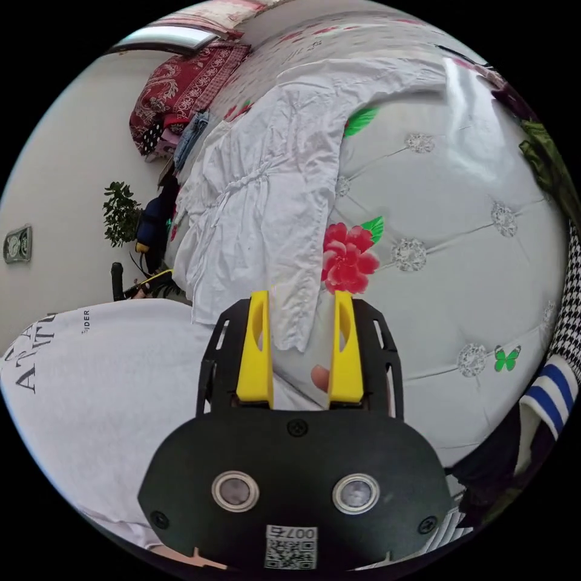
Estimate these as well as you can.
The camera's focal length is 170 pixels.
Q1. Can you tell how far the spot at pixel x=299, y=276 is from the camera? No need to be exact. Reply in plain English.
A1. Close to 25 cm.

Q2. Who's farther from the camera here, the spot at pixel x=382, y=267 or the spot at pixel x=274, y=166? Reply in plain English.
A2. The farther one is the spot at pixel x=274, y=166.

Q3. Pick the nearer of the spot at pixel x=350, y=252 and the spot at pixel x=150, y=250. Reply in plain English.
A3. The spot at pixel x=350, y=252 is in front.

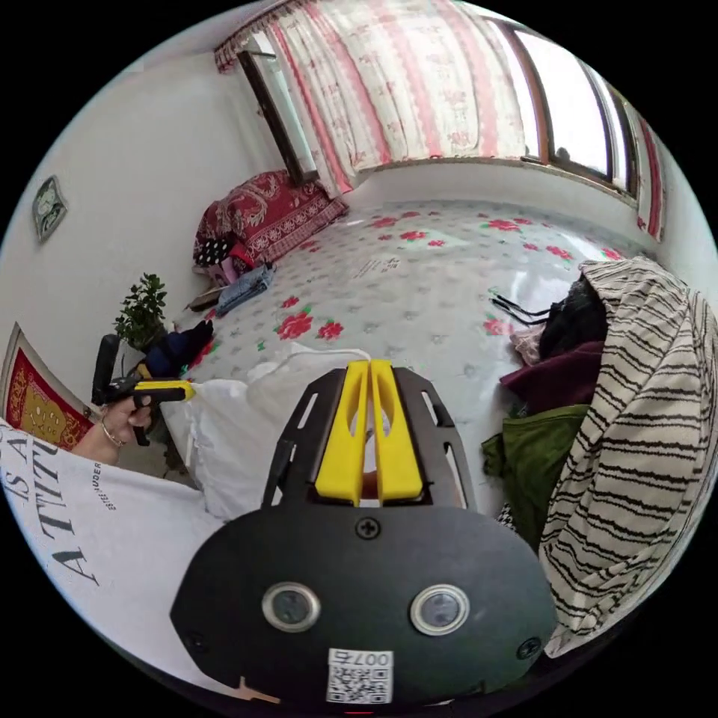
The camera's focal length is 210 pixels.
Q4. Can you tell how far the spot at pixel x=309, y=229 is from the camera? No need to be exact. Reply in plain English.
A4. Close to 171 cm.

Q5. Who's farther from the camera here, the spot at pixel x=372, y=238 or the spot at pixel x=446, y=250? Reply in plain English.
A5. The farther one is the spot at pixel x=372, y=238.

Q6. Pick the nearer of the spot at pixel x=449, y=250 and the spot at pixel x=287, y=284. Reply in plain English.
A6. The spot at pixel x=449, y=250 is in front.

